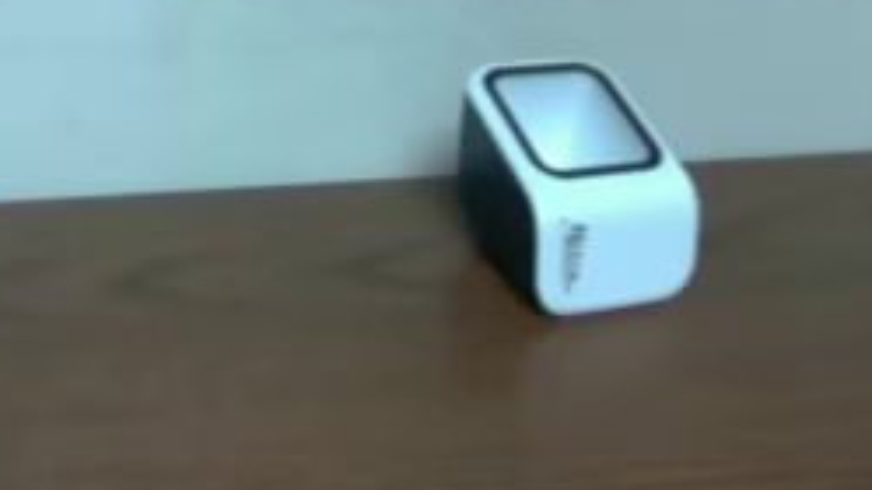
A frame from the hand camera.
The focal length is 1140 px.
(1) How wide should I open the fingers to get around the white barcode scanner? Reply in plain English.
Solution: The breadth of the white barcode scanner is about 4.6 inches.
